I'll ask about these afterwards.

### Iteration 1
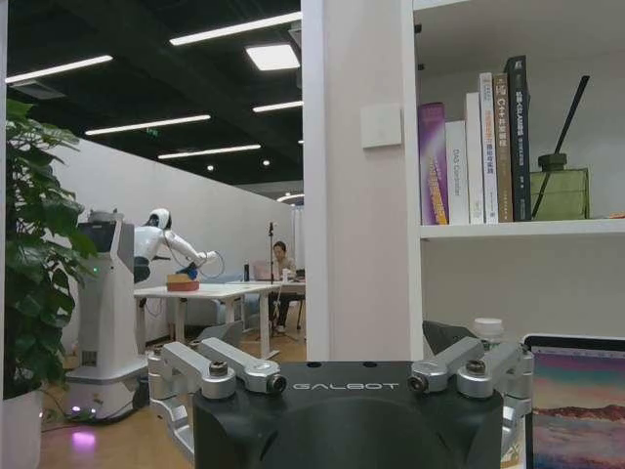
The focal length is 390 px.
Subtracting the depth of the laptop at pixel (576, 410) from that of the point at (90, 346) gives 2.01 m.
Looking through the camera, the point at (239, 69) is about 5.97 m away.
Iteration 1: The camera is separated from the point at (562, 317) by 0.70 m.
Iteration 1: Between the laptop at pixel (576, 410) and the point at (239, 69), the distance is 6.41 m.

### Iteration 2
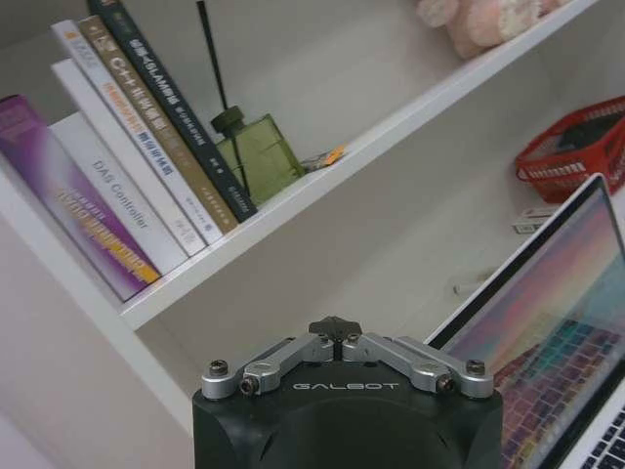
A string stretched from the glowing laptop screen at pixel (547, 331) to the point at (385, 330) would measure 0.37 m.
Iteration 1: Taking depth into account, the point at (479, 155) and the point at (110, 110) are 7.48 m apart.
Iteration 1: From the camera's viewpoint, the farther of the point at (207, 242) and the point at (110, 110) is the point at (110, 110).

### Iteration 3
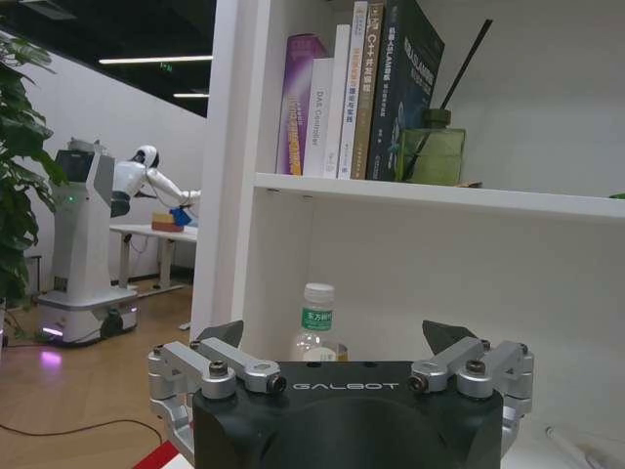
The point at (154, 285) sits 4.21 m from the camera.
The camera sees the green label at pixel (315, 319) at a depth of 0.49 m.

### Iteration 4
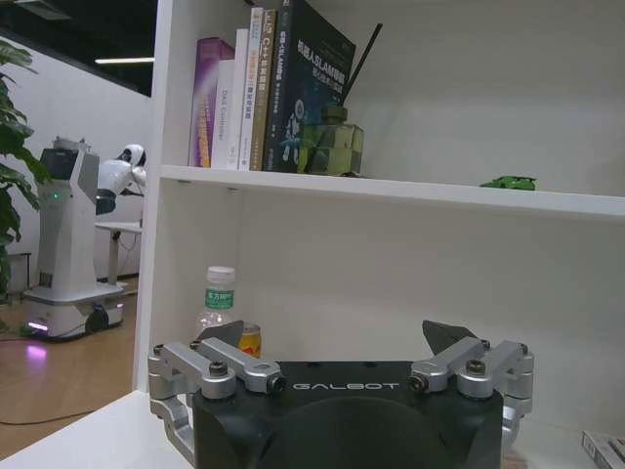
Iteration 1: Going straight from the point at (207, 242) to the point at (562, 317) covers 5.11 m.

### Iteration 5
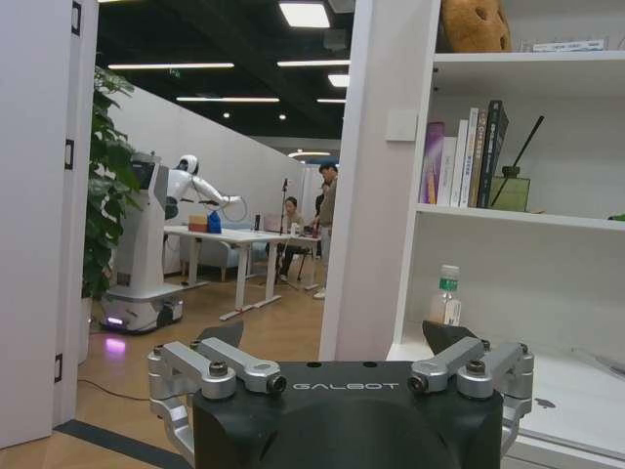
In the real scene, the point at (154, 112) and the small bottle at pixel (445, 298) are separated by 4.49 m, point to point.
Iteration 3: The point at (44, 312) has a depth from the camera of 2.44 m.
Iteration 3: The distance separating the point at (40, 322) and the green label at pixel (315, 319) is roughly 2.69 m.
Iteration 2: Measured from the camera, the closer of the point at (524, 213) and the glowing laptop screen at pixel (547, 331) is the glowing laptop screen at pixel (547, 331).
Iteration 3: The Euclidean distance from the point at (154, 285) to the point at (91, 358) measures 1.93 m.
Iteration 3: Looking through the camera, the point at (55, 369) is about 2.14 m away.
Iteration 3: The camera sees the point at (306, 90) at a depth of 0.53 m.
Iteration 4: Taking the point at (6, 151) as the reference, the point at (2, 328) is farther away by 0.58 m.
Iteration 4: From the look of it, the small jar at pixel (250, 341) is 0.62 m from the camera.
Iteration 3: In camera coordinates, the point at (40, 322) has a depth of 2.47 m.
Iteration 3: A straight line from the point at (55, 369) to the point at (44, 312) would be 0.49 m long.
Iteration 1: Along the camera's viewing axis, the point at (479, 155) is 0.58 m out.
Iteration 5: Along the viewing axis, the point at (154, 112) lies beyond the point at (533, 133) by 3.55 m.
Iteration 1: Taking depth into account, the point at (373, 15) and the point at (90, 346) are 2.49 m apart.
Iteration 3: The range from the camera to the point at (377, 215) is 0.68 m.
